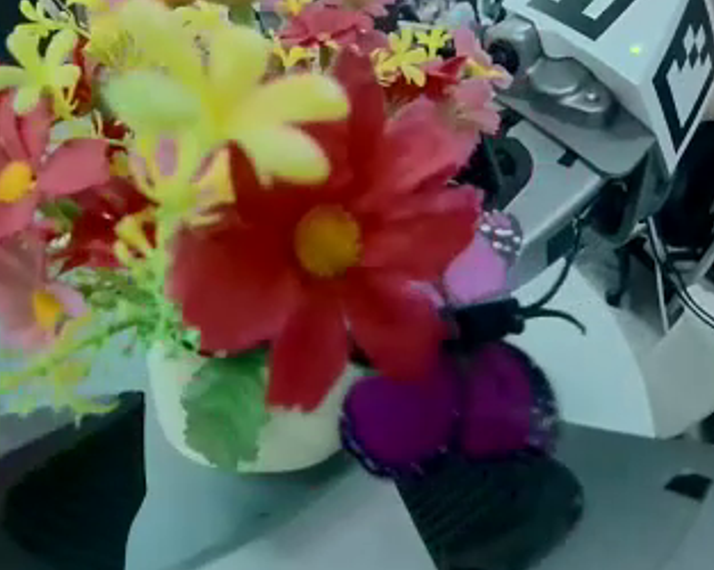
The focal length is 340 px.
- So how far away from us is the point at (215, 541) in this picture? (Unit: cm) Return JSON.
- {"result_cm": 13.0}
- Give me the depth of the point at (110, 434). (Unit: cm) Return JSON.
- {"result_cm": 5.9}
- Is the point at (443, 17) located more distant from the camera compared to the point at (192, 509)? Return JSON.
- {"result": true}
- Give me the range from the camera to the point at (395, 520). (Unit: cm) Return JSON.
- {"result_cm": 15.7}
